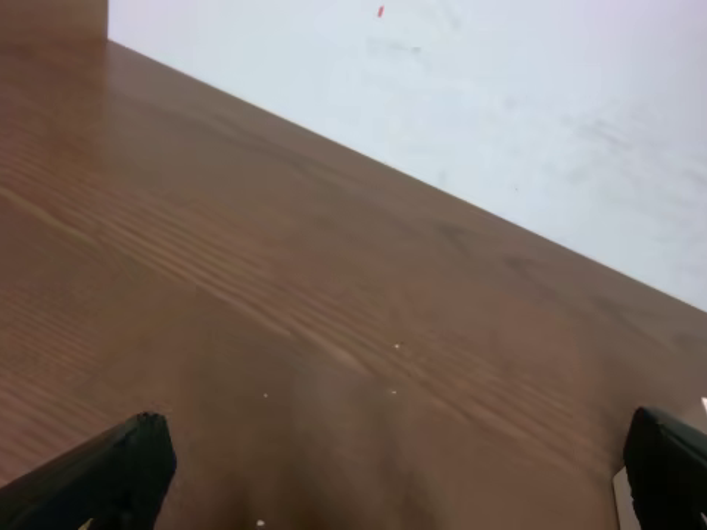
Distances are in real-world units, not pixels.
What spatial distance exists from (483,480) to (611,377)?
194mm

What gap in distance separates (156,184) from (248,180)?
87mm

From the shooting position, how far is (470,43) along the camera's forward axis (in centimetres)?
50.8

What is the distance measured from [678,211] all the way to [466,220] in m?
0.242

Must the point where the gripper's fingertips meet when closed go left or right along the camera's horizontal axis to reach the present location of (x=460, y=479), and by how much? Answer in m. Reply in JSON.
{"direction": "right", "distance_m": 0.059}

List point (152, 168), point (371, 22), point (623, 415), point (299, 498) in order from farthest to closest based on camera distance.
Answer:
point (371, 22)
point (152, 168)
point (623, 415)
point (299, 498)

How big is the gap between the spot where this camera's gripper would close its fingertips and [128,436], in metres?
0.046

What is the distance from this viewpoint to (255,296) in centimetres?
35.9

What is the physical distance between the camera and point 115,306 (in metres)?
0.313

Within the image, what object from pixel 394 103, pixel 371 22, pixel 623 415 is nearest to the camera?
pixel 623 415

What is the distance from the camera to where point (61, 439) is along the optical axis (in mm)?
241

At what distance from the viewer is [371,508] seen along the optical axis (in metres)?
0.255

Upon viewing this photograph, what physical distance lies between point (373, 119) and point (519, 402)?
1.254 feet

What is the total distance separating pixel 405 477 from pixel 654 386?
0.925 feet

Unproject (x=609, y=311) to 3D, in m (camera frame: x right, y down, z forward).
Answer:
(0.277, 0.050, 0.497)

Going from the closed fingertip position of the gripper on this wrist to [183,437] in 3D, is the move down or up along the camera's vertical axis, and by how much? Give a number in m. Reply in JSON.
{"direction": "down", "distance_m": 0.057}

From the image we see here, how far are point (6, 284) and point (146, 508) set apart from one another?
0.907 ft

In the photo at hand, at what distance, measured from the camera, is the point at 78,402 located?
0.846ft

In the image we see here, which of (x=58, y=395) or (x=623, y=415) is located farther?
(x=623, y=415)

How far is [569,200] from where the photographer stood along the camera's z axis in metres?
0.556

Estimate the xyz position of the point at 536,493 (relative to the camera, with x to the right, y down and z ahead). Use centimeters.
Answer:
(11.5, 14.4, 29.0)

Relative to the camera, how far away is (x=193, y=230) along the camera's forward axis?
1.308ft

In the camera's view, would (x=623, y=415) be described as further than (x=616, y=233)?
No

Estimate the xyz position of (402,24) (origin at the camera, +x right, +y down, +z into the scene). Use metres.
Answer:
(0.055, -0.265, 0.522)

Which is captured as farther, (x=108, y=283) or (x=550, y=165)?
(x=550, y=165)

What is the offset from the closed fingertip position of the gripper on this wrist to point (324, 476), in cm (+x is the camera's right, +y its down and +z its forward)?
(-2.1, 8.2, 16.7)

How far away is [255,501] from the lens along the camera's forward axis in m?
0.242
